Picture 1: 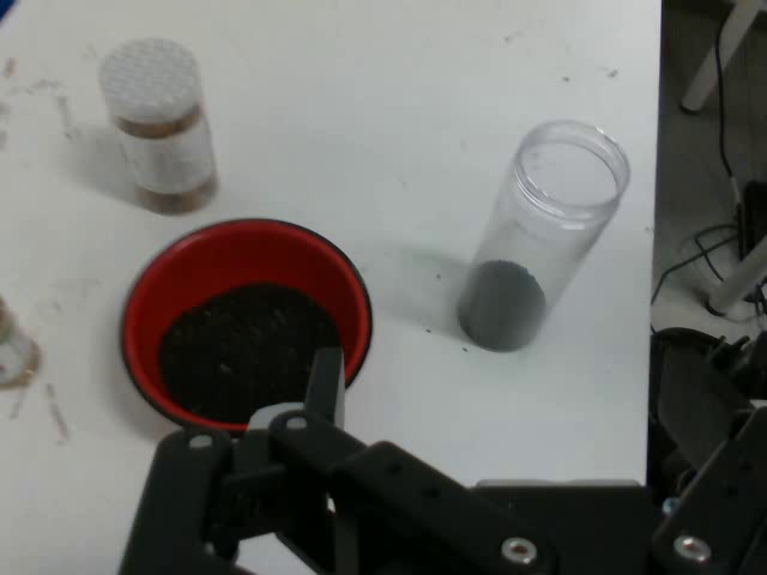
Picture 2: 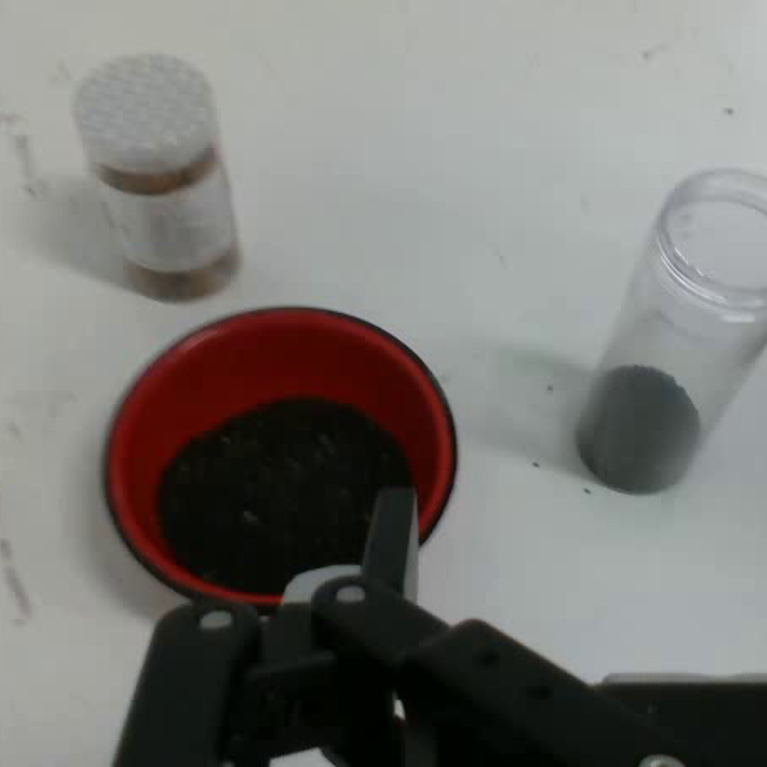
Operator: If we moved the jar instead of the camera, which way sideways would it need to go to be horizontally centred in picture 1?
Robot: left
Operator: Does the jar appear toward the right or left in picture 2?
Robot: right
